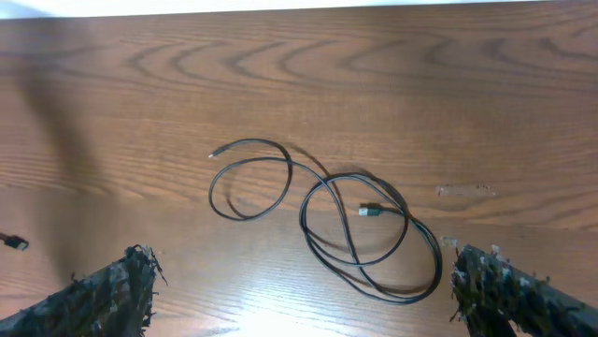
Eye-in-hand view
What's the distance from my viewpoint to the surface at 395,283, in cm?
43.9 centimeters
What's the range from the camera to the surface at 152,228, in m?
0.509 meters
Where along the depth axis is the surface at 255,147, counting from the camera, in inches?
19.9 inches
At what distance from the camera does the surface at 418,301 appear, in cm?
43.0 centimeters
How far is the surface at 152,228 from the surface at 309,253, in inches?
10.5 inches
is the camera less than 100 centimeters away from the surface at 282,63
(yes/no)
yes
